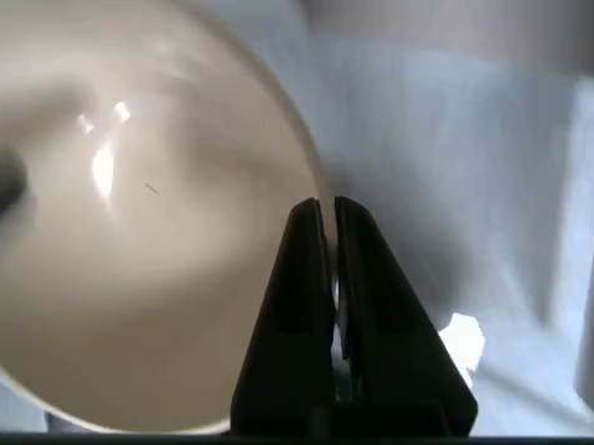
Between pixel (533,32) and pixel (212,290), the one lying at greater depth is pixel (533,32).
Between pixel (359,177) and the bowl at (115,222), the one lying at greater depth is pixel (359,177).
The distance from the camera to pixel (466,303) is 0.657 m.
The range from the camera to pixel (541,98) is 0.587 m.
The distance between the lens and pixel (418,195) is 0.648 m.
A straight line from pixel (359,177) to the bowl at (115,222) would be 0.511 m long.
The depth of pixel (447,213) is 0.642 m.
